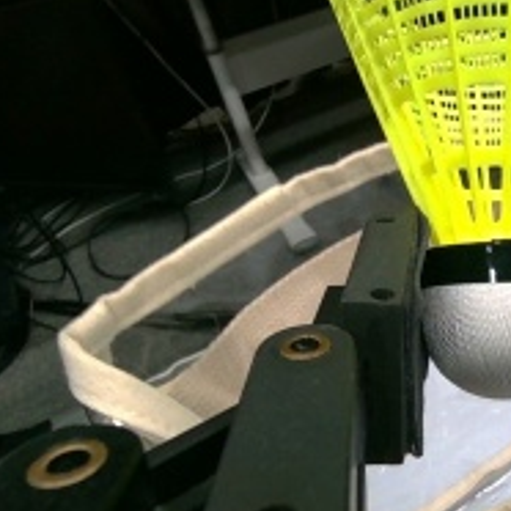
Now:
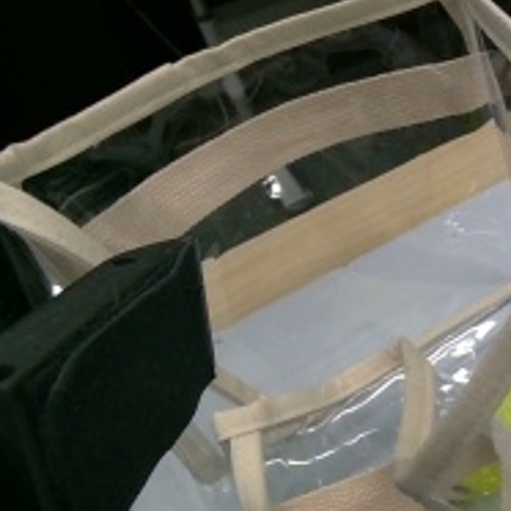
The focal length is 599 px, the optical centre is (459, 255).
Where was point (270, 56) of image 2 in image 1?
[389, 172]
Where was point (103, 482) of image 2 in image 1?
on the gripper
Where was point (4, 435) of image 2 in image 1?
on the gripper
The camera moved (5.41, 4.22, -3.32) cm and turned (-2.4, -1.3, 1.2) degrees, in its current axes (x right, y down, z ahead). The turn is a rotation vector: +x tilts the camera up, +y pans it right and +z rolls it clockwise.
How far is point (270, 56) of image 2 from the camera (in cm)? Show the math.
In image 1: (389, 172)
Lens distortion: small
With the camera's turn undone = (389, 172) rotated by (2.4, 1.3, -1.2) degrees = (400, 148)
Parallax in x = 400 − 270 = 130 px
Pixels from centre = 400 − 459 = -59 px
Depth = (focal length × move right − pixels from centre × move ahead) / parallax = (599 × 5.41 − (-59) × (-3.32)) / 130 = (3240.59 − 195.88) / 130 = 3044.71 / 130 = 23.4 cm
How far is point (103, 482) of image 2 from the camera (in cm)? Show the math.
In image 1: it moves with the camera, so can't triangulate
Depth ≈ 6.4 cm
